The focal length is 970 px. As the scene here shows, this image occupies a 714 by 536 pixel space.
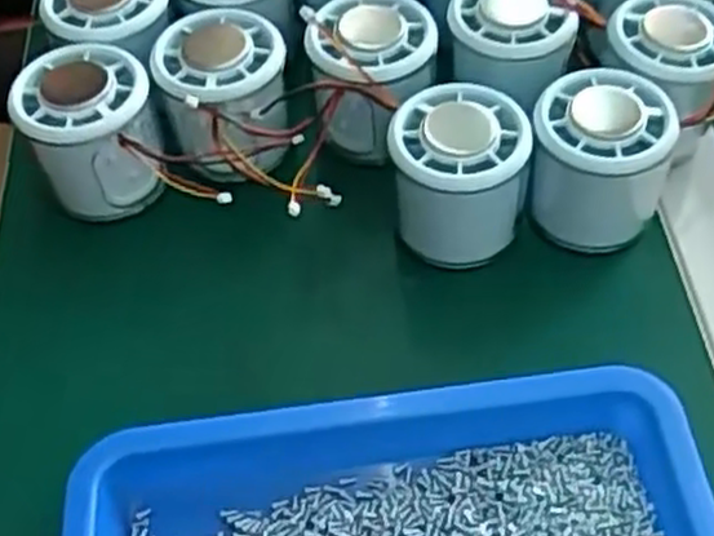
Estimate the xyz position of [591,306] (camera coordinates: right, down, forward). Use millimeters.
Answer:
(107, 18, 434)

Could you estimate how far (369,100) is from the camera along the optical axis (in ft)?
1.36

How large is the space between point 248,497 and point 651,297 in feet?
0.68

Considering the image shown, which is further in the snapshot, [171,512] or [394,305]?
[394,305]

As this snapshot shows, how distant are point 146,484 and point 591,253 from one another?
20.7 centimetres

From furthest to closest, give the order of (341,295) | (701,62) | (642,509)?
(341,295), (701,62), (642,509)

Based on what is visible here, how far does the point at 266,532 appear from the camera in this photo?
34.6cm

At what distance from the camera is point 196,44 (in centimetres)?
43.1

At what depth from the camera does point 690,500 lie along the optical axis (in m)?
0.34

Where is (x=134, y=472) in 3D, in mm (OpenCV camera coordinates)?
(-79, 73, 348)

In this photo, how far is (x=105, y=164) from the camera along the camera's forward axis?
1.375 ft

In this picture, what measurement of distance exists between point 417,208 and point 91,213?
150mm

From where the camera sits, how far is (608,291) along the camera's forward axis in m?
0.43

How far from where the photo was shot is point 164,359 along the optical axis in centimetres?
48.0

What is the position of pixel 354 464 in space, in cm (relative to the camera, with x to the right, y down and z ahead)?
(-0.1, 7.2, 35.5)

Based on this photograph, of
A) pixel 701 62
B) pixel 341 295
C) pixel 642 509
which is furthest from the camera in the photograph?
pixel 341 295

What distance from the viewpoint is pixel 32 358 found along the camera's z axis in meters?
0.49

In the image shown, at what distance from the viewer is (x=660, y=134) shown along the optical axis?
1.260 feet

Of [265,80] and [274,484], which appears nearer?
[274,484]

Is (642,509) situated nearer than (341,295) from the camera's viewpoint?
Yes

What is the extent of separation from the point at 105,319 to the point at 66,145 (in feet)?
0.34

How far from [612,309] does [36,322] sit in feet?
0.91

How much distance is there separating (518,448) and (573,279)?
0.10m
